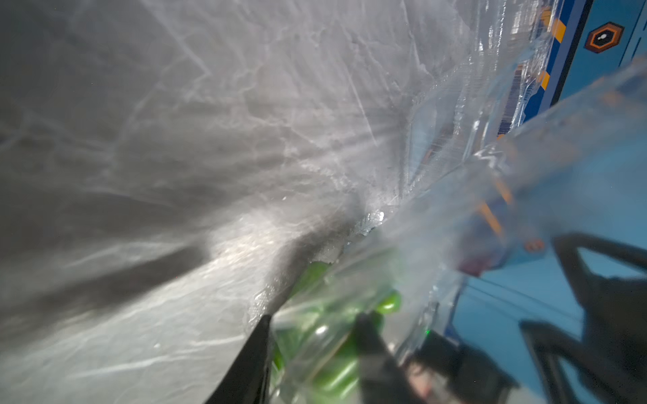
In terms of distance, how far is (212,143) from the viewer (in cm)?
9.4

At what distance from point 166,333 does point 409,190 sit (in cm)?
22.9

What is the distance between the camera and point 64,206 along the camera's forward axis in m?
0.07

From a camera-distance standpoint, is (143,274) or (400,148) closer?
(143,274)

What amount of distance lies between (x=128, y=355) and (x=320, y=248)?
110 mm

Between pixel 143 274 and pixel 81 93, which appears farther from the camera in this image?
pixel 143 274

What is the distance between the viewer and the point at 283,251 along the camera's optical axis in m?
0.14

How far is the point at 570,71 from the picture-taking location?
46.8cm

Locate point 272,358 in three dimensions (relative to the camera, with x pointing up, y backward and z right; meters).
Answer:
(-0.059, -0.090, -0.018)

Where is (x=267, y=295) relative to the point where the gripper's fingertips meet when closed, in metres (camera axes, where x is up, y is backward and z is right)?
(-0.005, -0.044, -0.031)

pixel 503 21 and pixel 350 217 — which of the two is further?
pixel 503 21

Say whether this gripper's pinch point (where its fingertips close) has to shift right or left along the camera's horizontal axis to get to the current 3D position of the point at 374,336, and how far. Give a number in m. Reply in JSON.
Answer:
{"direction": "right", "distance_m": 0.020}

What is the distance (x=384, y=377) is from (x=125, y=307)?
9.7 centimetres

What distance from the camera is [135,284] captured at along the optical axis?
88 mm

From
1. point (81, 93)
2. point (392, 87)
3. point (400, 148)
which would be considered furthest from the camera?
point (400, 148)

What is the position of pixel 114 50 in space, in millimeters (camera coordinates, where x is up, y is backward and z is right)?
(42, -68, -61)

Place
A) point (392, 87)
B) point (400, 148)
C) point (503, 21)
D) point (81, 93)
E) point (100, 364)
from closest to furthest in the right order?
point (81, 93), point (100, 364), point (392, 87), point (400, 148), point (503, 21)

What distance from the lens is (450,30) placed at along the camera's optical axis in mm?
212

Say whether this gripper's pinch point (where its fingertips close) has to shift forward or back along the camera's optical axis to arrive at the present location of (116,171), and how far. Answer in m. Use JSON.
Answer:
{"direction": "back", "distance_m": 0.020}

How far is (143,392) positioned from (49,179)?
0.09 meters

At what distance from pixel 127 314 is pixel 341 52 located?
0.15 metres

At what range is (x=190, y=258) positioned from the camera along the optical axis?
0.330 feet

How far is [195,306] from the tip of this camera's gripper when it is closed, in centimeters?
5.9

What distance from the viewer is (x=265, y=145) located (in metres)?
0.11

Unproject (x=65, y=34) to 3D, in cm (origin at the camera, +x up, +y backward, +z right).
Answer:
(4.2, -6.1, -6.8)

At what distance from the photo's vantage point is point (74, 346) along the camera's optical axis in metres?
0.08

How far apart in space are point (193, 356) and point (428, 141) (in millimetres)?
261
